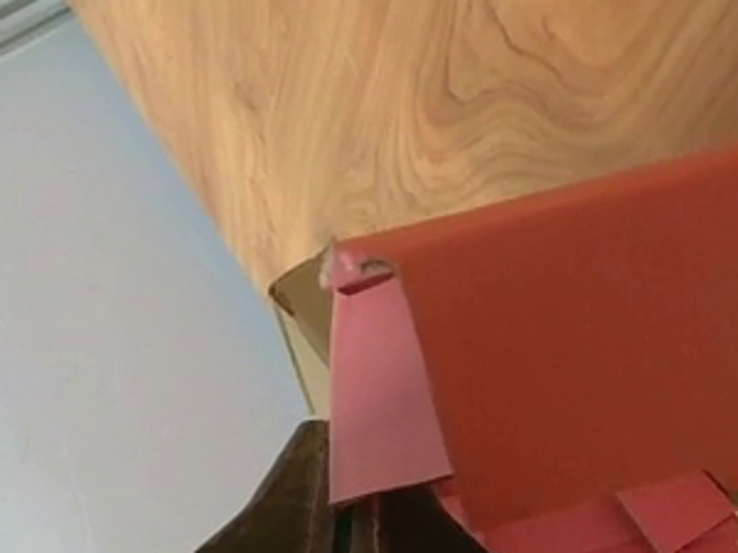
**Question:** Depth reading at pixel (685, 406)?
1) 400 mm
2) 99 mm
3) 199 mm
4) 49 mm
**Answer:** 2) 99 mm

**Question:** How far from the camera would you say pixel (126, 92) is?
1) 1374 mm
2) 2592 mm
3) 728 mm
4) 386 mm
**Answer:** 3) 728 mm

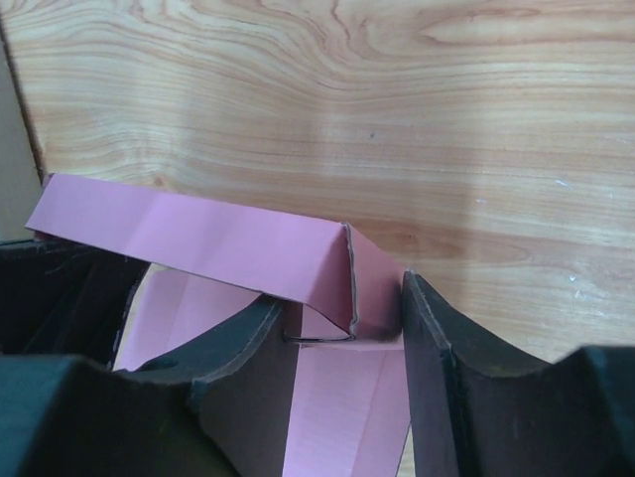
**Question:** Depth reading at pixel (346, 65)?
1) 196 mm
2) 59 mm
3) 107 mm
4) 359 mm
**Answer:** 1) 196 mm

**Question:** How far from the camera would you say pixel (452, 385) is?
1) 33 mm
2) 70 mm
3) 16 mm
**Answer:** 2) 70 mm

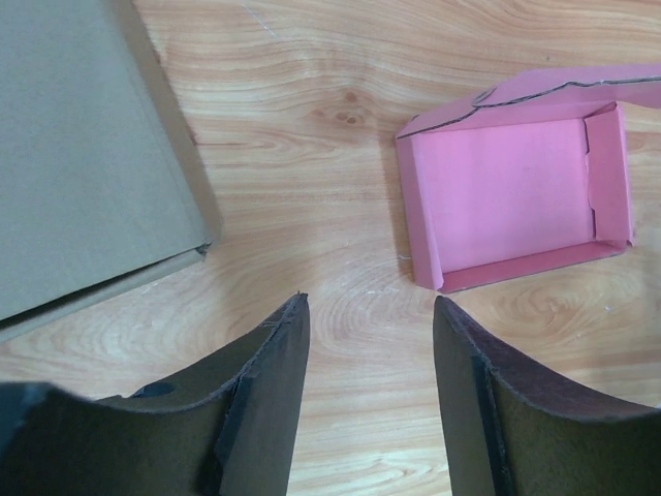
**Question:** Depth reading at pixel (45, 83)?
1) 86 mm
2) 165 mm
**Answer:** 2) 165 mm

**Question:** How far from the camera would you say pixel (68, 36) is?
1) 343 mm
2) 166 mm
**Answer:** 2) 166 mm

